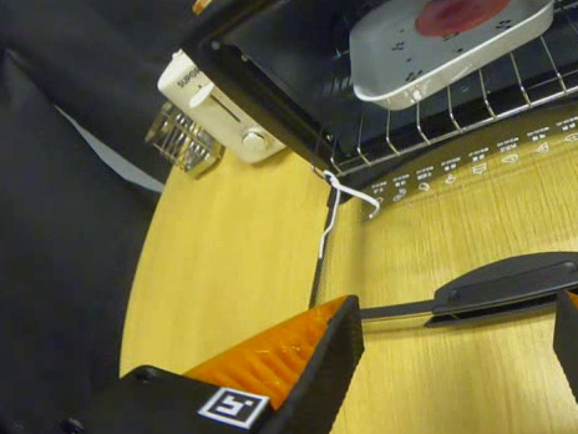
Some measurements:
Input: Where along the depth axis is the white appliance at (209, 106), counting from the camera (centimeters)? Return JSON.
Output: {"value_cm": 35.0}
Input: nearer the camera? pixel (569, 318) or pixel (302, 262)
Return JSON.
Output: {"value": "pixel (569, 318)"}
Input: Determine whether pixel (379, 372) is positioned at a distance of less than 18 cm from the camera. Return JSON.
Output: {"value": false}
